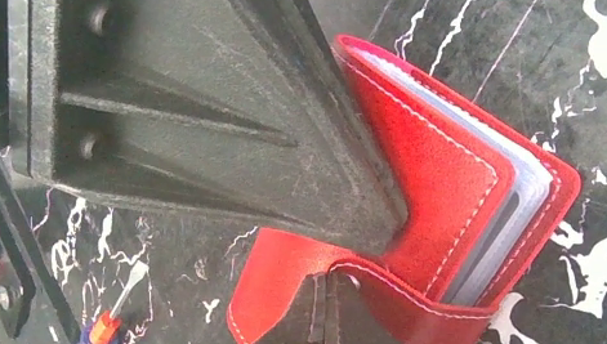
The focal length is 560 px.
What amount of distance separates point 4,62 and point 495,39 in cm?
11.5

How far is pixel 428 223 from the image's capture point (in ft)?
0.438

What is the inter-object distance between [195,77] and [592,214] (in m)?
0.098

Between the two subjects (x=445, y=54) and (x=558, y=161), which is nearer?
(x=558, y=161)

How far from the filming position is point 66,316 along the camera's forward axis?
379mm

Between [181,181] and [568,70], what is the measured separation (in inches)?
3.82

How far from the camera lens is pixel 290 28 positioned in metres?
0.122

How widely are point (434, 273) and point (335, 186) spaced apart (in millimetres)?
33

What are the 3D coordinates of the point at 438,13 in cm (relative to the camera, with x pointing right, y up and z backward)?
(3.8, 4.4, -15.8)

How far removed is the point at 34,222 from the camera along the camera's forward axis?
40.6 cm

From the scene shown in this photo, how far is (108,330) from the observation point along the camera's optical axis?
0.997 ft

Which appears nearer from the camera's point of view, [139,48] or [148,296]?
[139,48]

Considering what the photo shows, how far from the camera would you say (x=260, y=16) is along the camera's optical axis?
10.9 cm

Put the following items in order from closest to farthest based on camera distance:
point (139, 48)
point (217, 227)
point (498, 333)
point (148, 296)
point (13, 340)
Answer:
point (139, 48) < point (498, 333) < point (217, 227) < point (148, 296) < point (13, 340)

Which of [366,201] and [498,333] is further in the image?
[498,333]

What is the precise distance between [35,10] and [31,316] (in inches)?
15.17

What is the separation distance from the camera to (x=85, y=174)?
0.129 metres

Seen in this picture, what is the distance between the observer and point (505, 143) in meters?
0.127

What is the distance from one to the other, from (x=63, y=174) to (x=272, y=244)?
0.065 meters

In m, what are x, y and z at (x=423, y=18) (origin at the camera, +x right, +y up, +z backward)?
(0.035, 0.044, -0.162)

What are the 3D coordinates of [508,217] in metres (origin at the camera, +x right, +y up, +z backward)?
(0.047, -0.010, -0.125)

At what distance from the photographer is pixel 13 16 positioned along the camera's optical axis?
10.7 centimetres

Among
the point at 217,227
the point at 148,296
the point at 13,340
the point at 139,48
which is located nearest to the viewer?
the point at 139,48
